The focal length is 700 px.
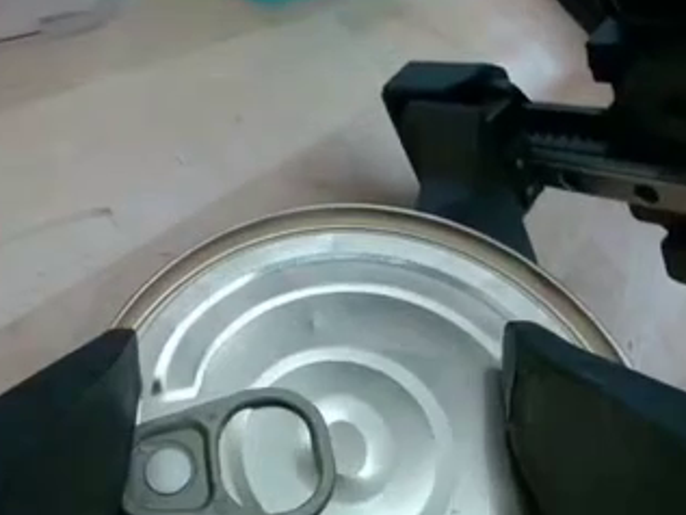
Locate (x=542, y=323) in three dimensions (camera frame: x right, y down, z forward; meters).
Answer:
(0.032, 0.011, 0.121)

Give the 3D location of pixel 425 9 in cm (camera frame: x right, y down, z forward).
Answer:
(3.0, -9.2, 26.3)

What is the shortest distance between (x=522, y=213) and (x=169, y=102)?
94mm

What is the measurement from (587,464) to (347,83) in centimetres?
15.0

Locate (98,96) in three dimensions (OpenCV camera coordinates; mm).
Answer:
(-56, -37, 154)

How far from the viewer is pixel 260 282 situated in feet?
0.379

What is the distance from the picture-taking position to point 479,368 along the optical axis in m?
0.116

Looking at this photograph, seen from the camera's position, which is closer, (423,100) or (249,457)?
(249,457)

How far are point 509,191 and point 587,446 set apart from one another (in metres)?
0.105

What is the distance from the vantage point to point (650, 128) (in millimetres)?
173

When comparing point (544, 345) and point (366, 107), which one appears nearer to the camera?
point (544, 345)

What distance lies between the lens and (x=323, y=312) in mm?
116

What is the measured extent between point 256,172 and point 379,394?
0.259 feet

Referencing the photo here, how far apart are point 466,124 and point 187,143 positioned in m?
0.069

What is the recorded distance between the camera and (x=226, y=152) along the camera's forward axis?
0.171 meters

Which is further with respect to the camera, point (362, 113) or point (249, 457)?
point (362, 113)

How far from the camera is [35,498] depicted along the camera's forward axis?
0.068 m

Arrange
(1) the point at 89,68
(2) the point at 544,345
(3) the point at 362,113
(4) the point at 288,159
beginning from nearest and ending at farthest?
(2) the point at 544,345 → (1) the point at 89,68 → (4) the point at 288,159 → (3) the point at 362,113

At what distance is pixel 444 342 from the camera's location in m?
0.117

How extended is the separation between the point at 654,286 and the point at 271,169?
150mm

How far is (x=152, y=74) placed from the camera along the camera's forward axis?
0.168m

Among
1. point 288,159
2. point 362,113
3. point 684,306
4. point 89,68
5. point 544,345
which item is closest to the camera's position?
point 544,345

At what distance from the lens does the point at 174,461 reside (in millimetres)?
99
